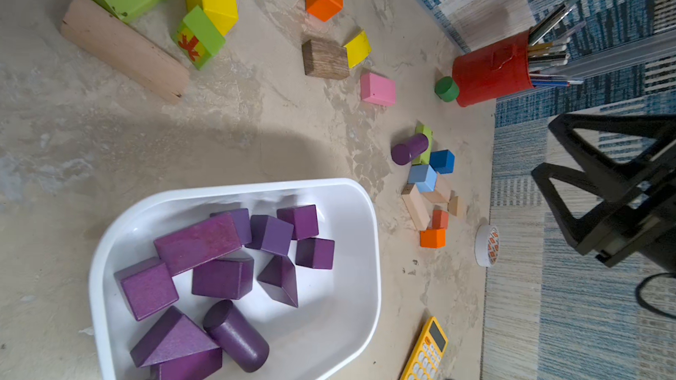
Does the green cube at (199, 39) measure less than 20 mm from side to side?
No
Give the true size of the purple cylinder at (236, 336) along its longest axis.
64 mm
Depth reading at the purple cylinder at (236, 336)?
228 mm
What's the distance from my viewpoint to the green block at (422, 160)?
435 mm
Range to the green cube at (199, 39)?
209 mm
